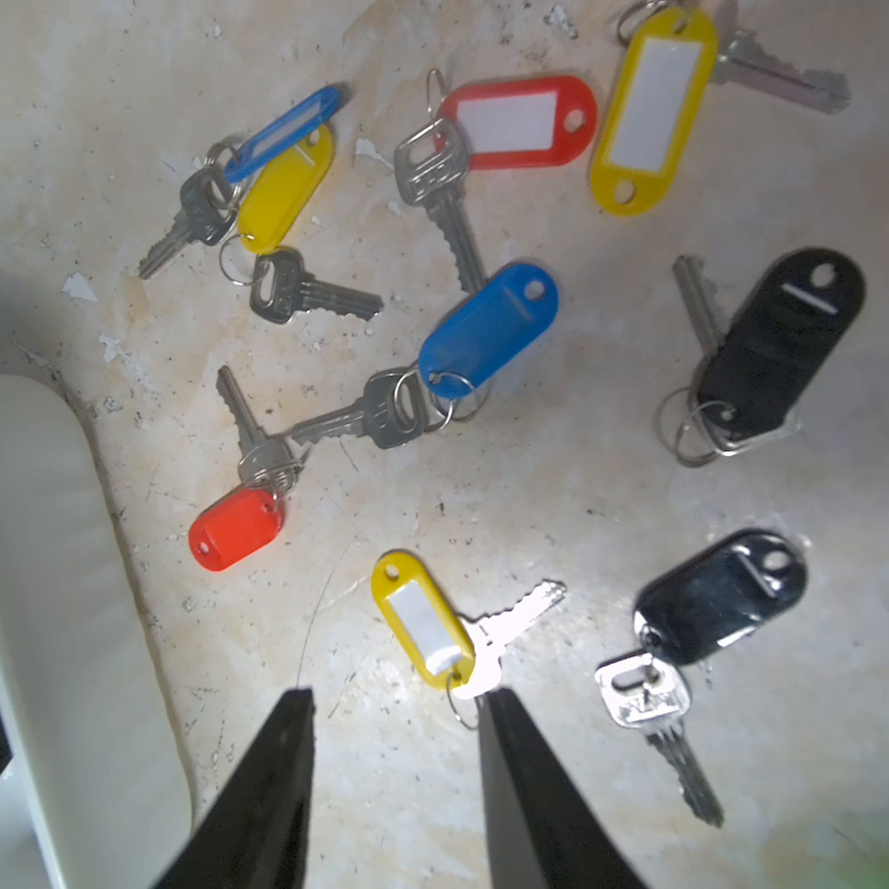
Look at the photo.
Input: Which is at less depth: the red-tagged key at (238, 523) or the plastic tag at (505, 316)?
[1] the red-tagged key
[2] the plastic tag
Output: [2]
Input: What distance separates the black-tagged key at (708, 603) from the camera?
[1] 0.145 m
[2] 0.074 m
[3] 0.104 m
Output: [1]
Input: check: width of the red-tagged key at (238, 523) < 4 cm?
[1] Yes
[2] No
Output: [1]
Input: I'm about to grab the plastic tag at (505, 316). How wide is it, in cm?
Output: 2.2 cm
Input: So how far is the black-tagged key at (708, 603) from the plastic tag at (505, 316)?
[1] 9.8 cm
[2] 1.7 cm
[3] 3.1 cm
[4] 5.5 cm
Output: [1]
